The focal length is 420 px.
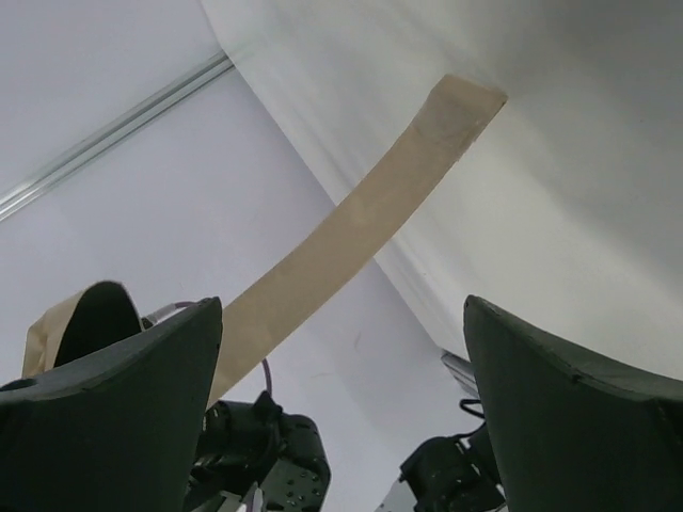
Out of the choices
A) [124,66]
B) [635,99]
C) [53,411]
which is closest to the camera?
[53,411]

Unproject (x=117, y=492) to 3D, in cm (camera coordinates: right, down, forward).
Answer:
(-4.5, 4.6, 8.1)

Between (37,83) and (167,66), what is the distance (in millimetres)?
205

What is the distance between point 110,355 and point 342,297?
0.72m

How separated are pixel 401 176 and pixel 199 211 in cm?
67.9

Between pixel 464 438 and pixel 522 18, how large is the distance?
1.570ft

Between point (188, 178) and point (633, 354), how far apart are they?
0.79 metres

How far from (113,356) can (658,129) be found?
0.497 ft

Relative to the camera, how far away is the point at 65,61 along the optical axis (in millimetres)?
592

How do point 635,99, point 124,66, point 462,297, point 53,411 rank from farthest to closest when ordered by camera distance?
1. point 124,66
2. point 462,297
3. point 635,99
4. point 53,411

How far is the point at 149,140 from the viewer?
0.82 m

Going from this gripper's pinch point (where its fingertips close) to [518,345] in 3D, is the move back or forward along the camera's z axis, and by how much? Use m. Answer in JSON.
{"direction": "back", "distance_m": 0.047}

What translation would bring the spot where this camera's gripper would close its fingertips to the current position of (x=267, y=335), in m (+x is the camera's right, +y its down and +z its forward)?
(-0.043, 0.026, 0.084)

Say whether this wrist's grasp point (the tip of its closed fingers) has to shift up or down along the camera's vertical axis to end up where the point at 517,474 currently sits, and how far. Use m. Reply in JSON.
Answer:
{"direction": "down", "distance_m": 0.038}

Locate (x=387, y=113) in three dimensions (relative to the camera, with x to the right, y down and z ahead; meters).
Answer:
(0.028, -0.097, 0.279)

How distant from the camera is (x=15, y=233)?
0.79 m

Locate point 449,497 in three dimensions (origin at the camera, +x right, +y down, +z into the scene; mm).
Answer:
(112, 259, 448)

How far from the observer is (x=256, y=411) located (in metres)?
0.41

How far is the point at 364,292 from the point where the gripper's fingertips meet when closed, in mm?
668

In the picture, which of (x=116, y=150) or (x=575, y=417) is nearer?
(x=575, y=417)

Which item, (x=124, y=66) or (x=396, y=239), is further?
(x=124, y=66)

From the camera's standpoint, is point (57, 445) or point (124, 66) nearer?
point (57, 445)

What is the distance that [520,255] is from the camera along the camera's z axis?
23.9cm

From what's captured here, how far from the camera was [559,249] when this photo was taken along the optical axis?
0.20 m

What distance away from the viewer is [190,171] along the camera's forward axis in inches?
32.25

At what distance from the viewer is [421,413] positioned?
0.81m

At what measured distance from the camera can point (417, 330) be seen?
0.81 m
